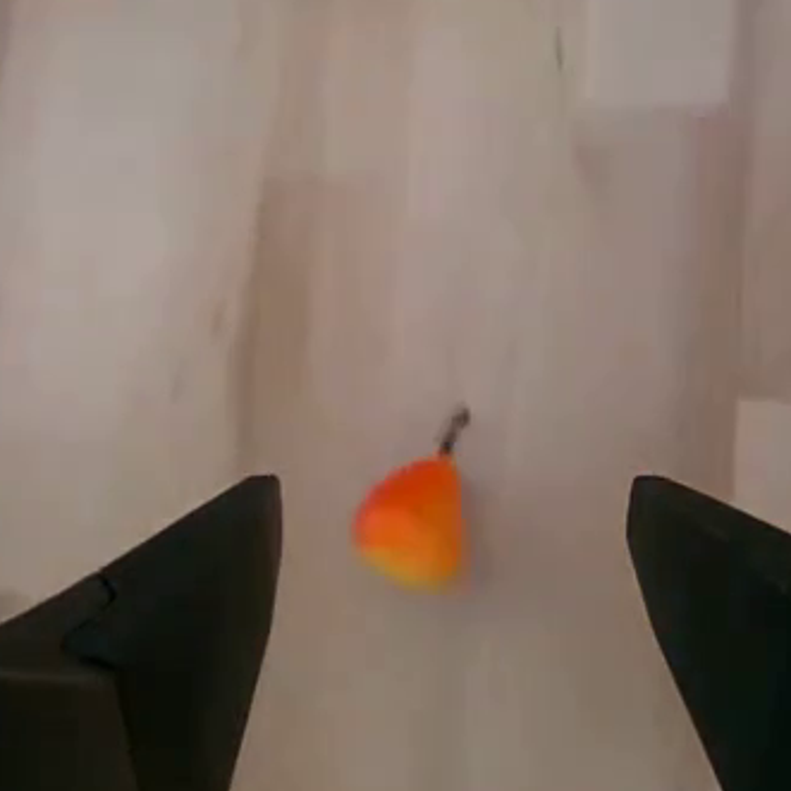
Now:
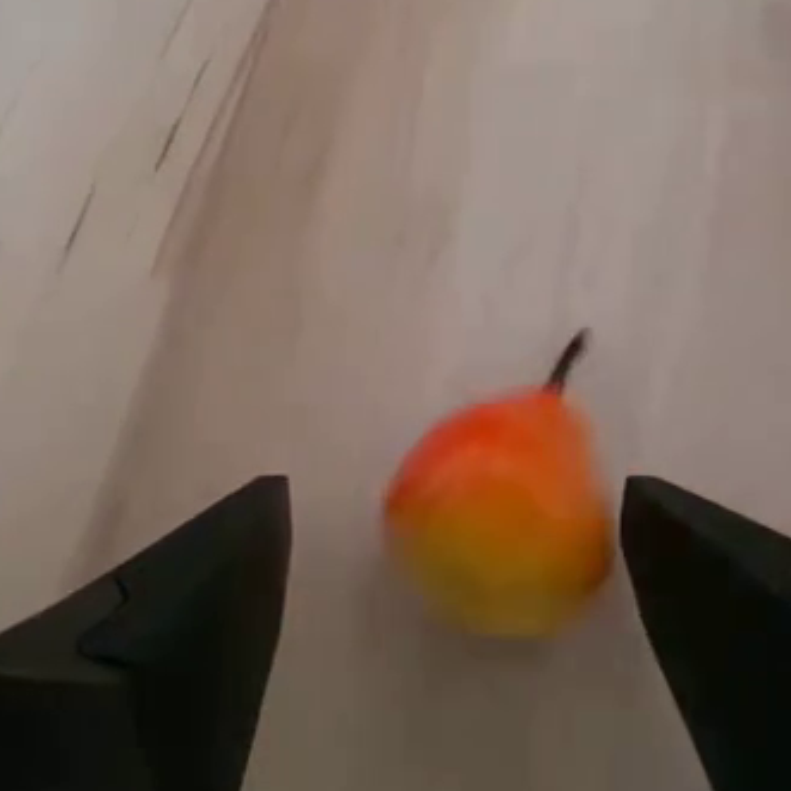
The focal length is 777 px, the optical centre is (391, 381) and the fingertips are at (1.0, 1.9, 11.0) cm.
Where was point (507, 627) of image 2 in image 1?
[421, 593]
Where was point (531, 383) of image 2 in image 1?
[431, 452]
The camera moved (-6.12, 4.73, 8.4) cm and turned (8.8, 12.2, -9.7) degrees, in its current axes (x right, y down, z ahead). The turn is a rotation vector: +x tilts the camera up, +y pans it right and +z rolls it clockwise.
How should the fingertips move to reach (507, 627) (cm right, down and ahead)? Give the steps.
Match in image 1: (421, 593)
Lens distortion: small
Without the rotation = (421, 593) rotated by (-8.8, -12.2, 9.7) degrees = (201, 721)
Disparity in x = 201 - 507 = -306 px
Pixels from centre = 201 - 391 = -190 px
Depth = (focal length * move right - pixels from centre * move ahead) / disparity = (777 * (-6.12) - (-190) * 8.4) / (-306) = (-4755.24 - (-1596)) / (-306) = -3159.24 / (-306) = 10.3 cm
Right of the camera = (x - centre x) * depth / focal length = (507 - 391) * 10.3 / 777 = 1.5 cm
Down from the camera = (y - centre y) * depth / focal length = (627 - 381) * 10.3 / 777 = 3.3 cm
Offset = (right, down, depth) - fingertips = (1.5, 3.3, 10.3) - (1.0, 1.9, 11.0) = (0.5, 1.4, -0.7) cm
Between the fingers? maybe
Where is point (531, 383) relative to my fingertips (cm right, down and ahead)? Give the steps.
Match in image 1: (431, 452)
Lens distortion: small
Without the rotation = (431, 452) rotated by (-8.8, -12.2, 9.7) degrees = (240, 568)
Disparity in x = 240 - 531 = -291 px
Pixels from centre = 240 - 391 = -151 px
Depth = (focal length * move right - pixels from centre * move ahead) / disparity = (777 * (-6.12) - (-151) * 8.4) / (-291) = (-4755.24 - (-1268.4)) / (-291) = -3486.84 / (-291) = 12.0 cm
Right of the camera = (x - centre x) * depth / focal length = (531 - 391) * 12.0 / 777 = 2.2 cm
Down from the camera = (y - centre y) * depth / focal length = (383 - 381) * 12.0 / 777 = 0.0 cm
Offset = (right, down, depth) - fingertips = (2.2, 0.0, 12.0) - (1.0, 1.9, 11.0) = (1.2, -1.9, 1.0) cm
Between the fingers? no
